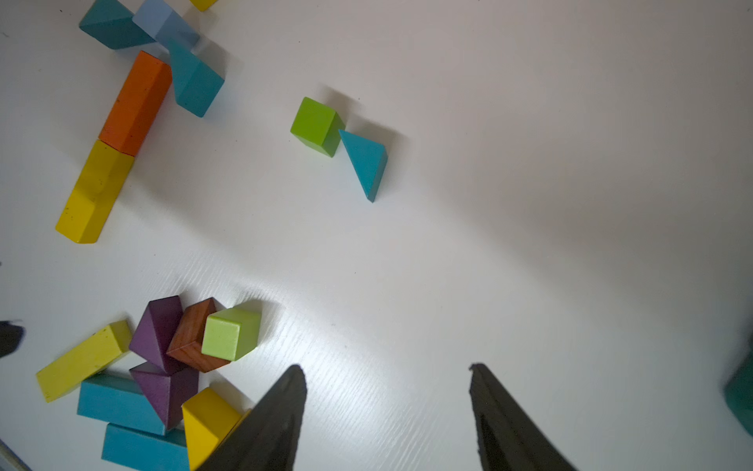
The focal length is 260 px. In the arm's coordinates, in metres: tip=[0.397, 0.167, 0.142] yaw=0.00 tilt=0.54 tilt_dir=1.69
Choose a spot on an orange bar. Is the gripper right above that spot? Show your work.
Orange bar: at (129, 121)
Spot straight below the gripper: (391, 306)
Offset right in the image: about -0.246 m
Offset up in the image: about 0.156 m
Image right, in the arm's axes = (cos(yaw), sin(yaw)) = (cos(0.00), sin(0.00)) = (1.000, 0.000)
Image up, in the arm's axes = (-sin(yaw), cos(yaw)) = (0.000, 1.000)
Move = offset right * image right + offset up * image up = -0.246 * (1.000, 0.000) + 0.156 * (0.000, 1.000) = (-0.246, 0.156) m
New position = tip + move = (0.397, 0.167) + (-0.246, 0.156) = (0.151, 0.323) m
Distance to move = sqrt((-0.246)^2 + 0.156^2) = 0.291 m
Lined up (within 0.02 m)? 0.291 >= 0.02, so no
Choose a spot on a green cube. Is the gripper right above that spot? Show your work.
Green cube: at (317, 125)
Spot straight below the gripper: (391, 306)
Offset right in the image: about -0.059 m
Offset up in the image: about 0.139 m
Image right, in the arm's axes = (cos(yaw), sin(yaw)) = (cos(0.00), sin(0.00)) = (1.000, 0.000)
Image up, in the arm's axes = (-sin(yaw), cos(yaw)) = (0.000, 1.000)
Move = offset right * image right + offset up * image up = -0.059 * (1.000, 0.000) + 0.139 * (0.000, 1.000) = (-0.059, 0.139) m
New position = tip + move = (0.397, 0.167) + (-0.059, 0.139) = (0.338, 0.306) m
Distance to move = sqrt((-0.059)^2 + 0.139^2) = 0.151 m
Lined up (within 0.02 m)? 0.151 >= 0.02, so no
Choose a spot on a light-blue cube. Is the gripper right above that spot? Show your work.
Light-blue cube: at (155, 17)
Spot straight below the gripper: (391, 306)
Offset right in the image: about -0.208 m
Offset up in the image: about 0.235 m
Image right, in the arm's axes = (cos(yaw), sin(yaw)) = (cos(0.00), sin(0.00)) = (1.000, 0.000)
Image up, in the arm's axes = (-sin(yaw), cos(yaw)) = (0.000, 1.000)
Move = offset right * image right + offset up * image up = -0.208 * (1.000, 0.000) + 0.235 * (0.000, 1.000) = (-0.208, 0.235) m
New position = tip + move = (0.397, 0.167) + (-0.208, 0.235) = (0.189, 0.402) m
Distance to move = sqrt((-0.208)^2 + 0.235^2) = 0.314 m
Lined up (within 0.02 m)? 0.314 >= 0.02, so no
